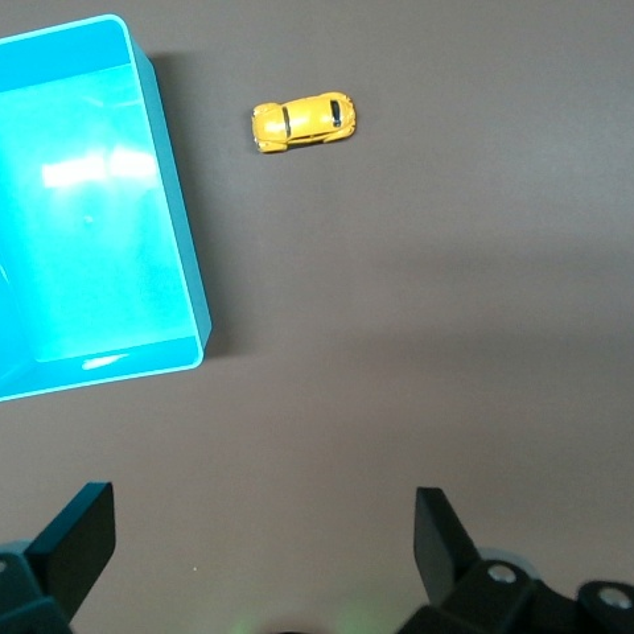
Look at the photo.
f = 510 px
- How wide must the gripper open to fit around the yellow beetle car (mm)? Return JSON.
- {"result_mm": 42}
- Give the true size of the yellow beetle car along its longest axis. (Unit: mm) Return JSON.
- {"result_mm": 104}
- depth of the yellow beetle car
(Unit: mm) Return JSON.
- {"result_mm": 512}
